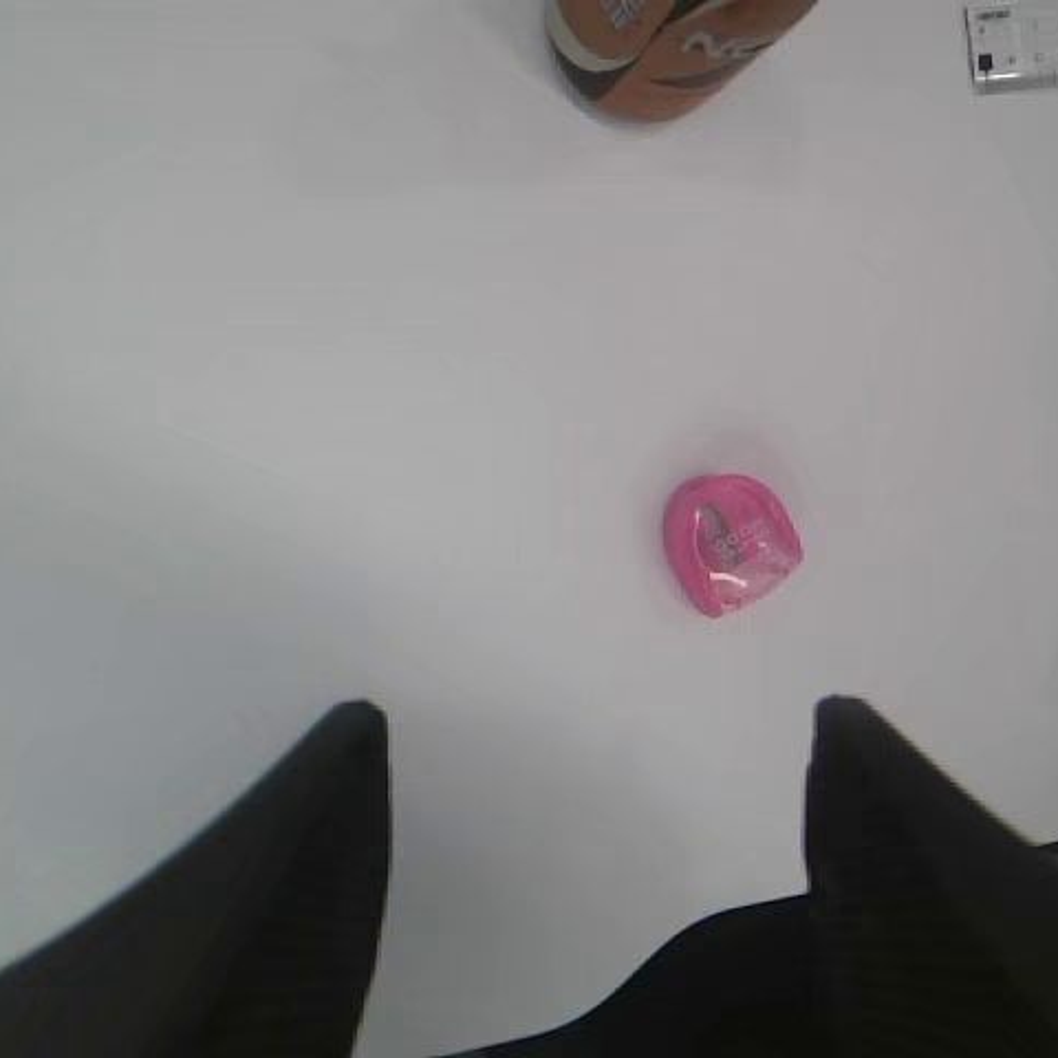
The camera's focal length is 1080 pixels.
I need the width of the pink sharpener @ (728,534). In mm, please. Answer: approx. 38 millimeters
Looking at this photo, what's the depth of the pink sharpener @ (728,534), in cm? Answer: approx. 32.2 centimeters
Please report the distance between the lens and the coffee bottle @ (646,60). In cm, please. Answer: approx. 28.5 centimeters
